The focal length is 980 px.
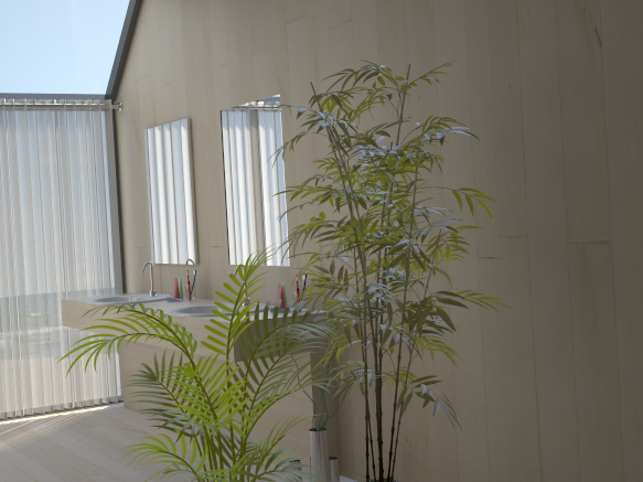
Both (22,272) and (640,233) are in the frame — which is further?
(22,272)

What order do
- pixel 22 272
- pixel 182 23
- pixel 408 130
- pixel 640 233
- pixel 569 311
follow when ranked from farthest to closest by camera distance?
pixel 22 272
pixel 182 23
pixel 408 130
pixel 569 311
pixel 640 233

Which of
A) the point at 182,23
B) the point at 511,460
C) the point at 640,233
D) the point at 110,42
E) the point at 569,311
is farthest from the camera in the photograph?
the point at 110,42

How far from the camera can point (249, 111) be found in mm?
5152

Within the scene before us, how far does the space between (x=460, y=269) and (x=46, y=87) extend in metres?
13.6

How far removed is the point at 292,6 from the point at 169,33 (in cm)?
144

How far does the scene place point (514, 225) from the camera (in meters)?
3.58

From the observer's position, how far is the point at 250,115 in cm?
514

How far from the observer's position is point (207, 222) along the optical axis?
5.63 m

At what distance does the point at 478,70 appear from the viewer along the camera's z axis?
3.68 metres

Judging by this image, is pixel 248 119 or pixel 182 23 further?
pixel 182 23

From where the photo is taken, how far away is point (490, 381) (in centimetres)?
373

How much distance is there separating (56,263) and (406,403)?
379 cm

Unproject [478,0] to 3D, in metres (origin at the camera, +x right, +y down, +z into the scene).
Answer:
(0.58, -0.89, 3.66)

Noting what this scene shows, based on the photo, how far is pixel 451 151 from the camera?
151 inches

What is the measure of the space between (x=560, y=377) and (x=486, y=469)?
22.1 inches

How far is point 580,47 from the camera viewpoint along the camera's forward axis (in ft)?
10.7

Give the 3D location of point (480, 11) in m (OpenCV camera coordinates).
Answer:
(0.58, -0.85, 3.65)

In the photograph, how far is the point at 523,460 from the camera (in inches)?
142

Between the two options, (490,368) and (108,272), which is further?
(108,272)

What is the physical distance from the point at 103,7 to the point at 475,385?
46.0ft

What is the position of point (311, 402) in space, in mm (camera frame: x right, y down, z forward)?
(-48, 748, 4548)

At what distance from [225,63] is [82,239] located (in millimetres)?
1844
